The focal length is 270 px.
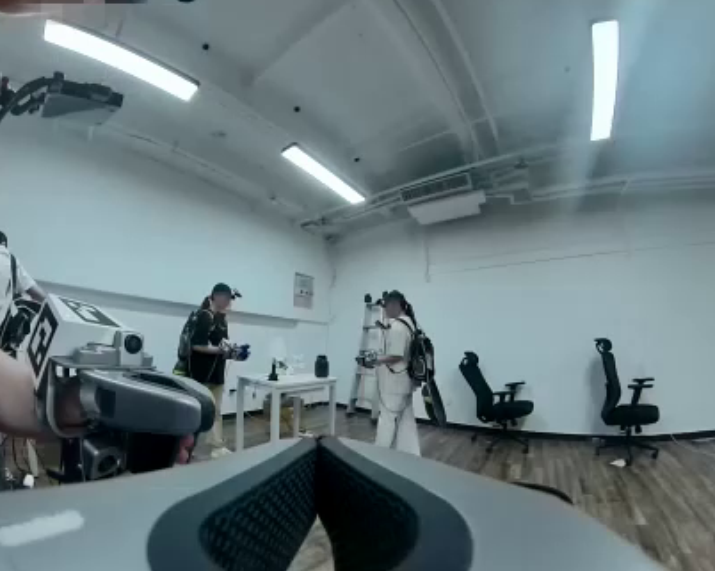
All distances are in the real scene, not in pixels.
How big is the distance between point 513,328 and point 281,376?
9.051ft

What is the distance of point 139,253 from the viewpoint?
2.281 m

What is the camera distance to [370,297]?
13.951 feet

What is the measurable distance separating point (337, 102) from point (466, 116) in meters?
1.307

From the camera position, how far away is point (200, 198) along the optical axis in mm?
2923

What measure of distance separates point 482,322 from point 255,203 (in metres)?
3.481

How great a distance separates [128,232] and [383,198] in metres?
3.228

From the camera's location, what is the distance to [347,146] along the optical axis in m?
3.096

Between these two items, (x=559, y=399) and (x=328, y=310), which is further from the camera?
(x=328, y=310)

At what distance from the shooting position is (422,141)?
290.9 cm

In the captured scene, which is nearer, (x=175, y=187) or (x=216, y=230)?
(x=175, y=187)

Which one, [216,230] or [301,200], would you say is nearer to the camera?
[216,230]

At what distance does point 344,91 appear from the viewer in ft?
7.692

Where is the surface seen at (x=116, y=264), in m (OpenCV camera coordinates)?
(-2.380, -0.267, 2.072)

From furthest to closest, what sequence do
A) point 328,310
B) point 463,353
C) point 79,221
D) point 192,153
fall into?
point 328,310 → point 463,353 → point 192,153 → point 79,221

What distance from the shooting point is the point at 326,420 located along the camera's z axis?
3.394 m

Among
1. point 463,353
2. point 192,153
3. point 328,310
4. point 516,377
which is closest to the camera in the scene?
point 192,153

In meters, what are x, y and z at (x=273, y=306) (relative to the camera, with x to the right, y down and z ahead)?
(-1.208, 0.298, 3.719)

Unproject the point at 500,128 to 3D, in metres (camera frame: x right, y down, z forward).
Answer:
(1.654, -1.784, 2.750)

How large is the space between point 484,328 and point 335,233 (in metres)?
2.950

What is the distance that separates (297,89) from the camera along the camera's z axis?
2265 mm

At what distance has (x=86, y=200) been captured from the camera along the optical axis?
182.7 cm

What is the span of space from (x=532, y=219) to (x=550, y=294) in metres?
0.975
